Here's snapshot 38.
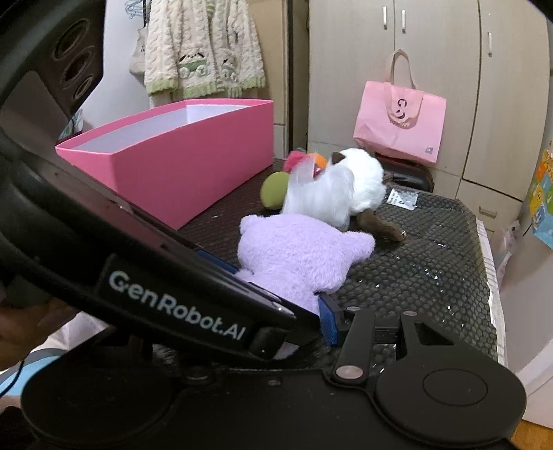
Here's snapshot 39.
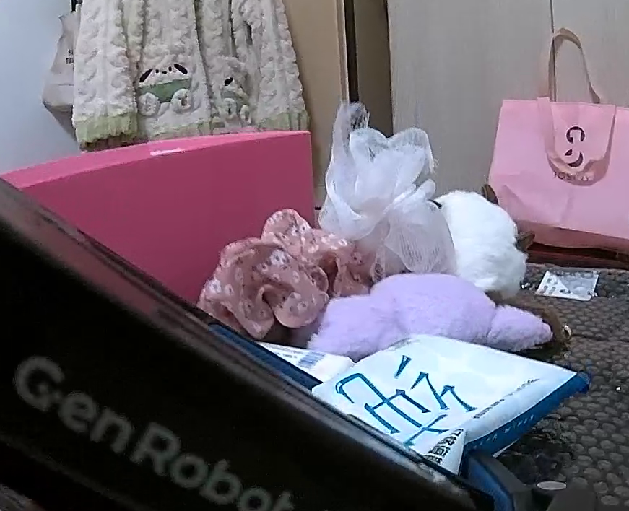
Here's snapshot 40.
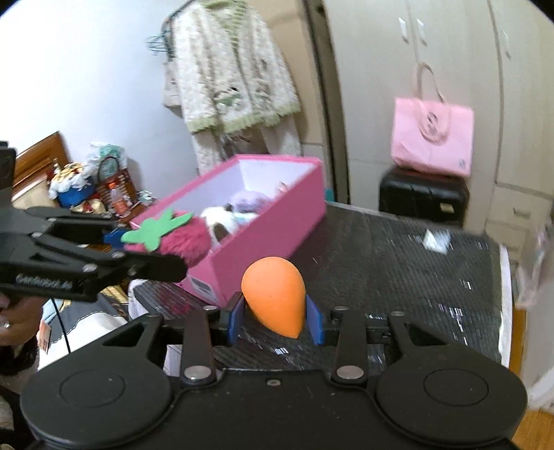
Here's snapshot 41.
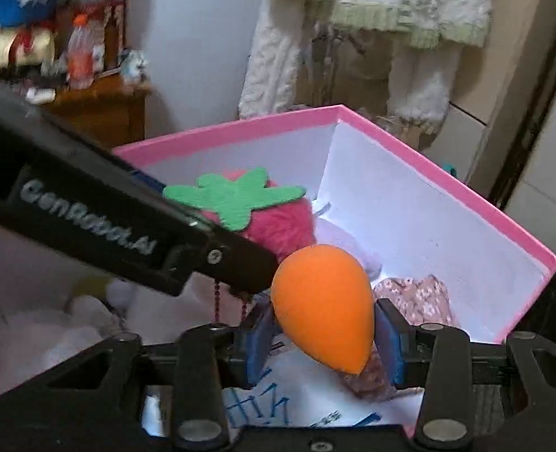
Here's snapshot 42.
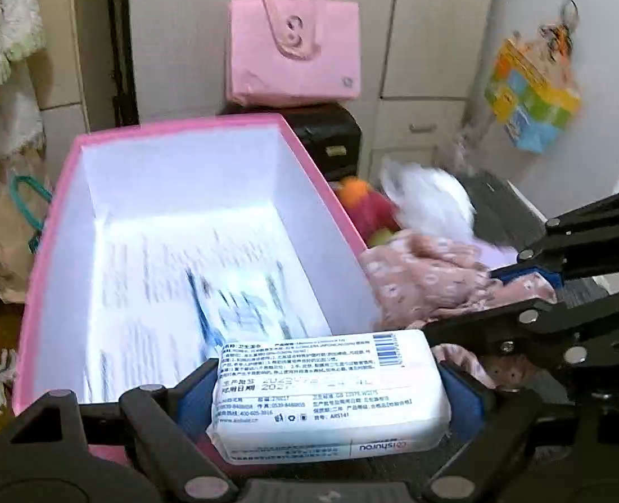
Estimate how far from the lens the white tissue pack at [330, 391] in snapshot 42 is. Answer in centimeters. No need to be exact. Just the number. 12
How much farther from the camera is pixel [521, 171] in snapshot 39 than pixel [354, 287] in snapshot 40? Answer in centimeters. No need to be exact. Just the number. 58
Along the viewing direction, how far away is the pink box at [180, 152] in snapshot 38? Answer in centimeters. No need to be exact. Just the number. 24
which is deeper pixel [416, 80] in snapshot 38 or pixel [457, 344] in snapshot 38 pixel [416, 80] in snapshot 38
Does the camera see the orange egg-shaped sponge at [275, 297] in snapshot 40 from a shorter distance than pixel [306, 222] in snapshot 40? Yes.
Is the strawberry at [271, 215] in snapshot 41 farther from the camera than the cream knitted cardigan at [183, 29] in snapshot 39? No.
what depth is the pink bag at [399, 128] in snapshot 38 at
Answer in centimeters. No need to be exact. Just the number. 75
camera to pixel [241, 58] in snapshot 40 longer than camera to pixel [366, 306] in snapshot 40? Yes.
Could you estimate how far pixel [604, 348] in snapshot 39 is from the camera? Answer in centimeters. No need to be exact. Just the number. 26
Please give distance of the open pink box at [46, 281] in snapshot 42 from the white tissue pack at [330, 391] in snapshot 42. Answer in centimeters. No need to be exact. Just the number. 20
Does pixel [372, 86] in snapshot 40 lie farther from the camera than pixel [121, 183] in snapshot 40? No.
